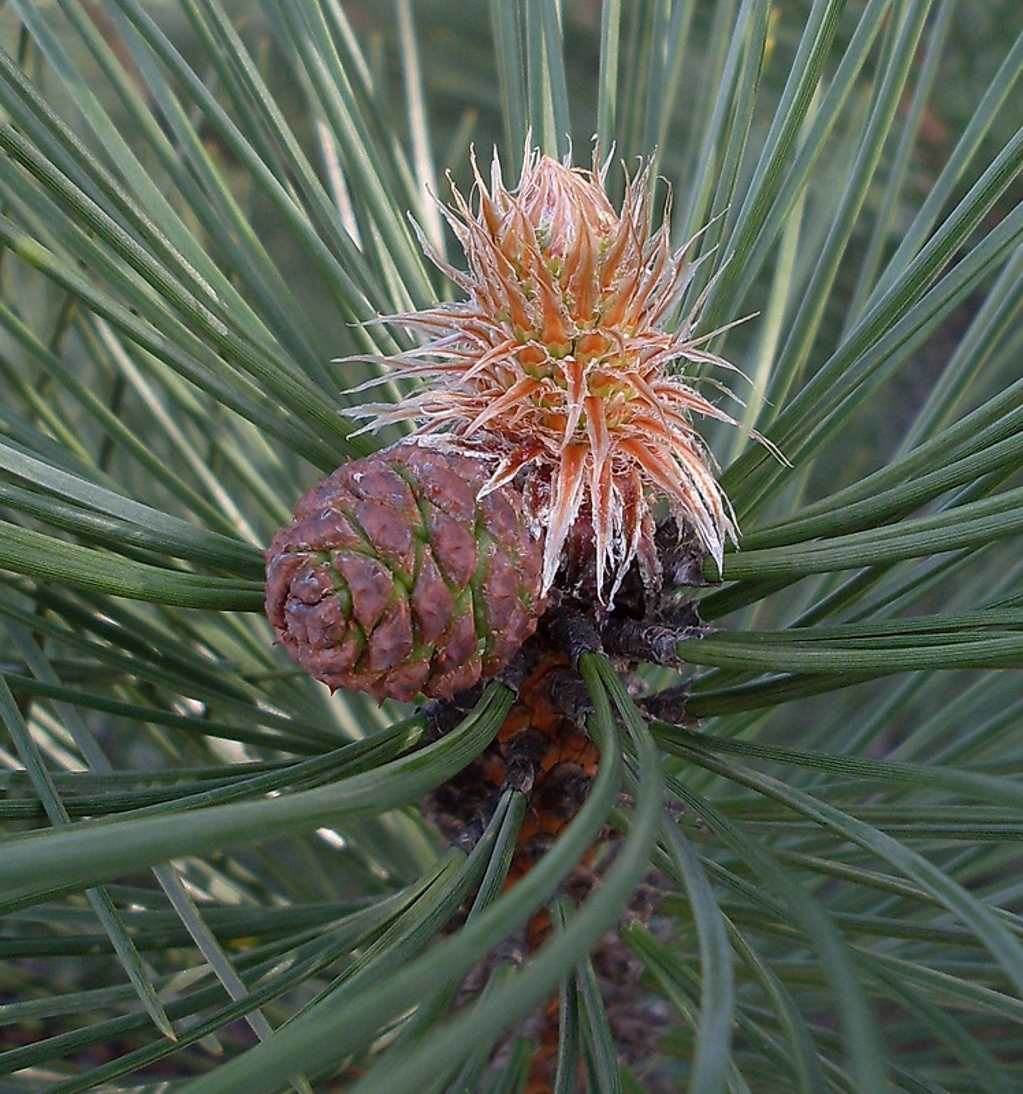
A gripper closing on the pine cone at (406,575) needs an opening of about 0.02 meters.
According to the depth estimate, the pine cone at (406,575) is 0.13 meters from the camera.
